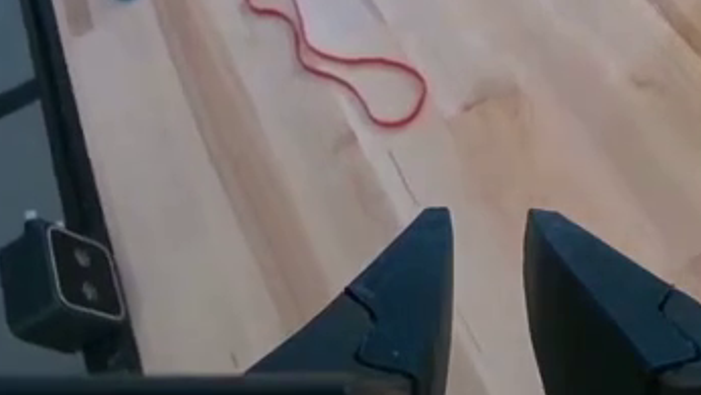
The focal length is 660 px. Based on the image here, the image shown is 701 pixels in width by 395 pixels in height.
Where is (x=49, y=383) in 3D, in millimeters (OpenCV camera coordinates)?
(-16, 10, 38)

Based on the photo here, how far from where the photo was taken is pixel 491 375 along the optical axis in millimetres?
291

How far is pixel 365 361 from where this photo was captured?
0.204 feet

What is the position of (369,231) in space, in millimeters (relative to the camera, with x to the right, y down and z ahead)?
(11, 16, 333)

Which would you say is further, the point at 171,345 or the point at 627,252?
the point at 171,345

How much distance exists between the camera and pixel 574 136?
1.057 feet

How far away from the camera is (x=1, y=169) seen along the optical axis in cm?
150.4

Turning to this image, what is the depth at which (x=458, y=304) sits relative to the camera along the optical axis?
0.307 meters

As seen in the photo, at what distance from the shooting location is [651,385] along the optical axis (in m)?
0.059

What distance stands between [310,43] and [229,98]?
5.7 centimetres

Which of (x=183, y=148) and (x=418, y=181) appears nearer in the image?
(x=418, y=181)

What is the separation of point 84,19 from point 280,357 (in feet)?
1.441

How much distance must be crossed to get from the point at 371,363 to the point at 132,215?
1.100 ft

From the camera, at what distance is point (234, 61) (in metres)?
0.400

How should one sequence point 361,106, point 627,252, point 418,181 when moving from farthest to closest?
point 361,106
point 418,181
point 627,252

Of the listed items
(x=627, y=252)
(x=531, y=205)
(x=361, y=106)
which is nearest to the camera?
(x=627, y=252)

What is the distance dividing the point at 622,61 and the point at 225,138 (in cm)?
22.1

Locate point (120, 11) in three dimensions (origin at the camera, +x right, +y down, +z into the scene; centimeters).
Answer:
(-14.9, -12.2, 44.2)

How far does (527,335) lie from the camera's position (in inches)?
11.55

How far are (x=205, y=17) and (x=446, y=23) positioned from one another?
6.08 inches

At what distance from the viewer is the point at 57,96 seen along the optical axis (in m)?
0.426

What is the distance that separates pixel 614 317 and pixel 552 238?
0.024 m

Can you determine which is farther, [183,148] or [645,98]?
[183,148]
